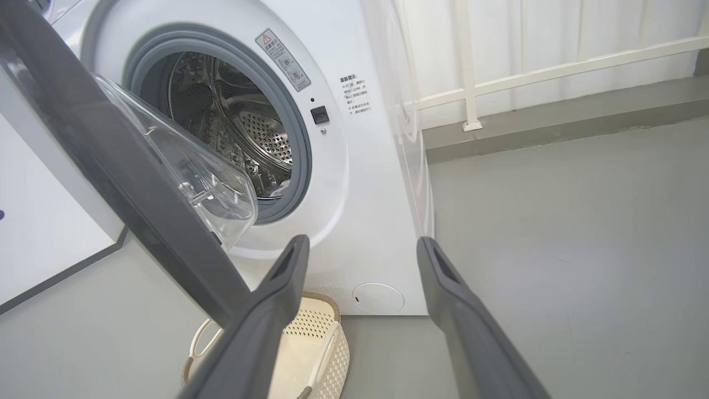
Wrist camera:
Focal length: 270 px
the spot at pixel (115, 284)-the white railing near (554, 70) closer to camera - the white railing near (554, 70)
